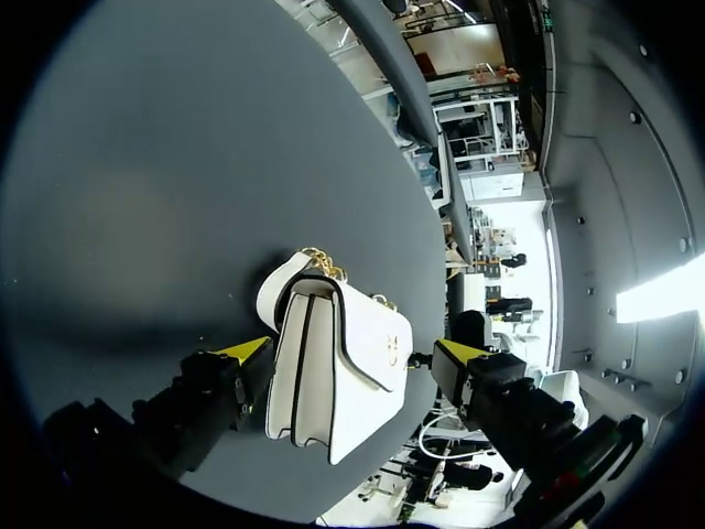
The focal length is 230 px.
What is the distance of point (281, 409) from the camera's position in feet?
0.446

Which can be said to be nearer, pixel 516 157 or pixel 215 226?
pixel 215 226

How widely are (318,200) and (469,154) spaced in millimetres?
4443

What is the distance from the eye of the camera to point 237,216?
0.156 metres

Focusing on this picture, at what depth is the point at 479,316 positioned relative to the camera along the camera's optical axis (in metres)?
0.341

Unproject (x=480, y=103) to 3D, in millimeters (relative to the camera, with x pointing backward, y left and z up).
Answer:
(-2250, -1737, 2145)

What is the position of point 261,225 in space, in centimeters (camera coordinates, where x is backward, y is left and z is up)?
(-17.6, 7.3, 2.9)

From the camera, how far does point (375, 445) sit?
0.315m

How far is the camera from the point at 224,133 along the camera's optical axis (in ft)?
0.461

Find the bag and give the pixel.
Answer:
(332,386)

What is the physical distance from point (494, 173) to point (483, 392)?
5033 mm

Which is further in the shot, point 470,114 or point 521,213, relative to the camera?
point 521,213

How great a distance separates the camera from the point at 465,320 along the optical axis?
0.365 meters

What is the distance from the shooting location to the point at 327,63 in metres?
0.256

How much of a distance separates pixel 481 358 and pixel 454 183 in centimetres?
167.0

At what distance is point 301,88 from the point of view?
213mm

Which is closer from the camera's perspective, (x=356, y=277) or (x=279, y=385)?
(x=279, y=385)

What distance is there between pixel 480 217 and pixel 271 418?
20.238ft
